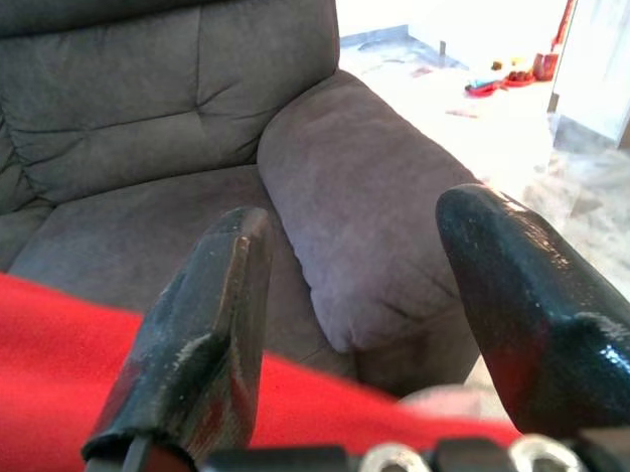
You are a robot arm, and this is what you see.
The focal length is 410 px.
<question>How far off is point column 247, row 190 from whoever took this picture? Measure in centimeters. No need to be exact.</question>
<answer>Maybe 80 cm.</answer>
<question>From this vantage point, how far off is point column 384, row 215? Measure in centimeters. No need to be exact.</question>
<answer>Roughly 51 cm.</answer>
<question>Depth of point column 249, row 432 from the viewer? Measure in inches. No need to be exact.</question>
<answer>The depth is 3 in.</answer>
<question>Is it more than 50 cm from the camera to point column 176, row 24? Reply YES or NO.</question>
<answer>YES</answer>
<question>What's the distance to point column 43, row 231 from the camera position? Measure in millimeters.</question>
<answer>It's about 790 mm away.</answer>
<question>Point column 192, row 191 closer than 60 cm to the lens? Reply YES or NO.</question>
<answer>NO</answer>
